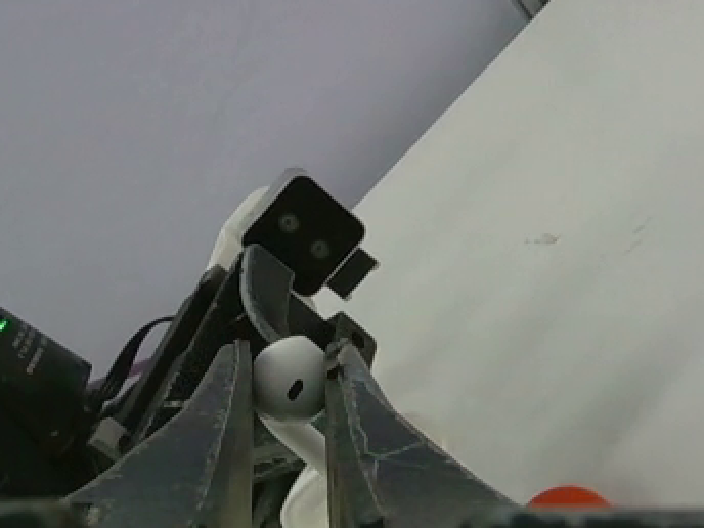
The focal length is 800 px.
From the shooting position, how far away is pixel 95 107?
696mm

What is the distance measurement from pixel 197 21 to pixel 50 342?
1.506 feet

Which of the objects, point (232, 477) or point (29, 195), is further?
point (29, 195)

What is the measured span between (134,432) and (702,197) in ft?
1.10

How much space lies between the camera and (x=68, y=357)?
1.076 feet

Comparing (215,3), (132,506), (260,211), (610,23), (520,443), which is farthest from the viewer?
(215,3)

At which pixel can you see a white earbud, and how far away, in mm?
[287,375], 130 mm

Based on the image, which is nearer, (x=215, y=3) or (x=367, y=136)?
(x=215, y=3)

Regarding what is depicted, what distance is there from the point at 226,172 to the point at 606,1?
37.0 cm

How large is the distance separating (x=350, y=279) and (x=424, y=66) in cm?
49.6

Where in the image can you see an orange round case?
(565, 498)

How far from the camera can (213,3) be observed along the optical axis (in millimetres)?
712

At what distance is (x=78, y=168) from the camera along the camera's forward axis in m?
0.70

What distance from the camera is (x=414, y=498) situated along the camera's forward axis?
0.08 m

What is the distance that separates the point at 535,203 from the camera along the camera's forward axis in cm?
55.4

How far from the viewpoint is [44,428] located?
310 mm

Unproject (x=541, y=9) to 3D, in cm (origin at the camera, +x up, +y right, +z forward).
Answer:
(25.6, 18.9, 81.4)

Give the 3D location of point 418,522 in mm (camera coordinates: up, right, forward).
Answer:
(-23, 6, 72)

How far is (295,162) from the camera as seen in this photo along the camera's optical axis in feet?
2.55
